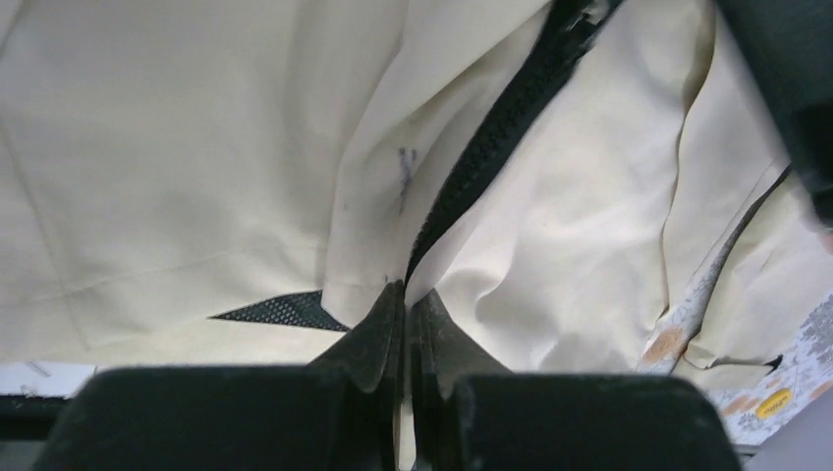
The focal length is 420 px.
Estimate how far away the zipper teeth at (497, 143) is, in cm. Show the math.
Physical span: about 1.5 cm
Opposite edges: (477, 130), (512, 152)
Span in pixels = sqrt((512 - 477)^2 + (152 - 130)^2) = 41 px
Depth = focal length * physical span / span in pixels = 420 * 1.5 / 41 = 15.4 cm
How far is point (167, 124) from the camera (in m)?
0.131
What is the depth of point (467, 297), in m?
0.204
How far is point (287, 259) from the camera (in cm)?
17.2
